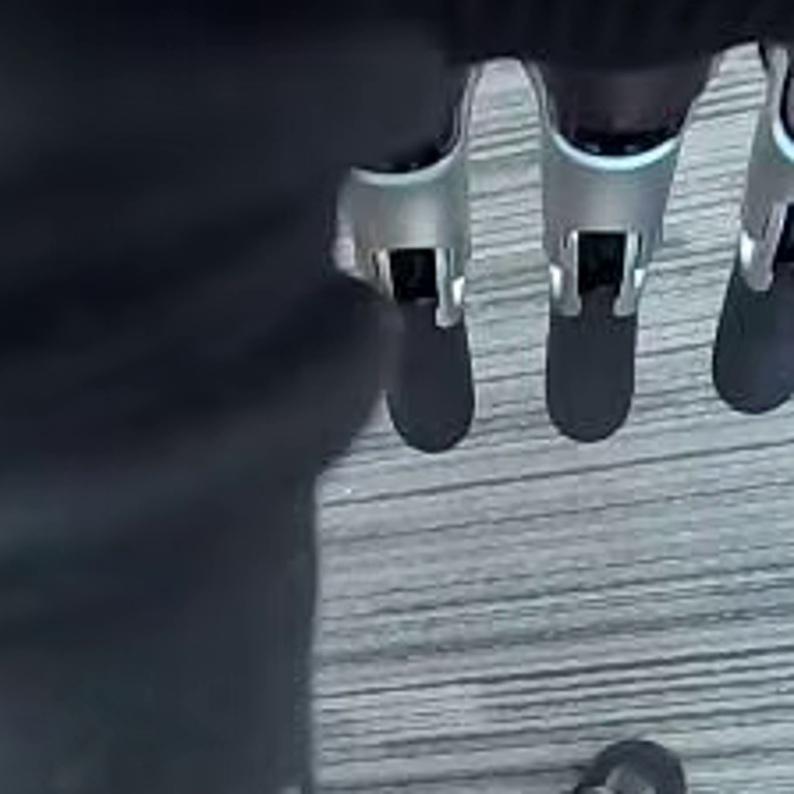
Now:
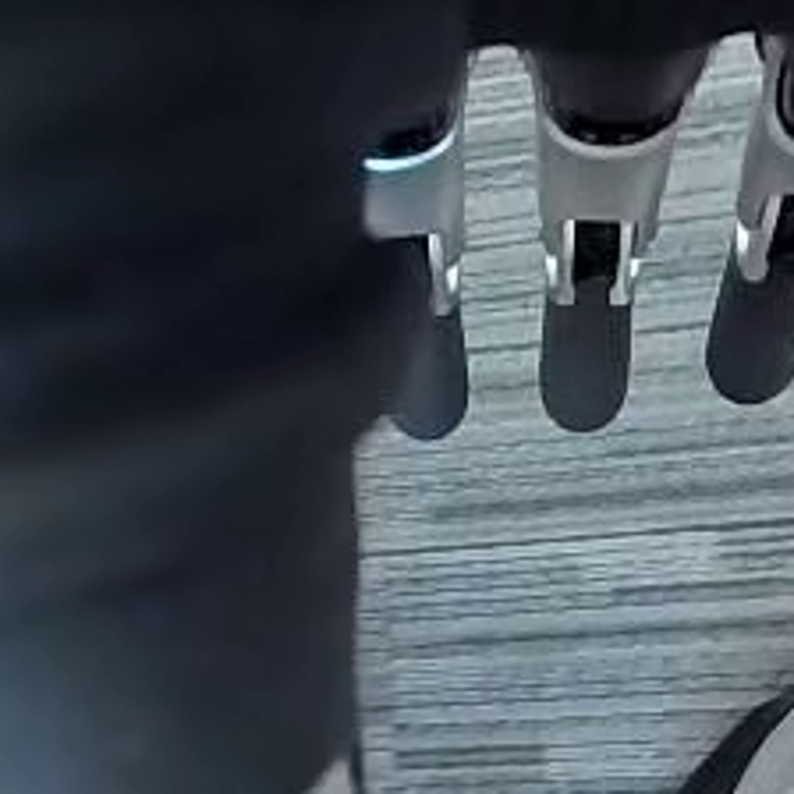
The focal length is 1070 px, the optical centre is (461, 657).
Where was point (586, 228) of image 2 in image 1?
on the gripper
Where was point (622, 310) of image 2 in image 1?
on the gripper
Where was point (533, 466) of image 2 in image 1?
hidden
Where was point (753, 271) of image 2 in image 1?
on the gripper
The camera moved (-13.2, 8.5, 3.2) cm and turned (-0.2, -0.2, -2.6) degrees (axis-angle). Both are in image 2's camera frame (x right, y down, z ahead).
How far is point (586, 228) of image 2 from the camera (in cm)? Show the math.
Same point in image 1: it moves with the camera, so can't triangulate
Depth: about 16.7 cm
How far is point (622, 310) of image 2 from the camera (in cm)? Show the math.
Same point in image 1: it moves with the camera, so can't triangulate
Depth: about 18.7 cm
